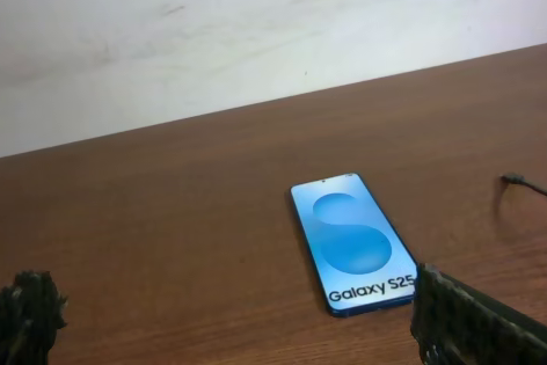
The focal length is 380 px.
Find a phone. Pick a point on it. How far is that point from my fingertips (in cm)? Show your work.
Where the fingertips would meet: pixel (234, 290), depth ≈ 9.5 cm
Phone: pixel (365, 262), depth ≈ 29.8 cm
Ahead = object depth - fingertip depth = 29.8 - 9.5 = 20.3 cm
Right of the fingertips ≈ 10.2 cm
Down from the fingertips ≈ 5.0 cm
Distance = √(ahead² + right² + down²) = √(20.3² + 10.2² + 5.0²) = 23.3 cm
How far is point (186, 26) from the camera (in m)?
0.564
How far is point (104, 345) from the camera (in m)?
0.288
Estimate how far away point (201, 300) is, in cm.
30.7
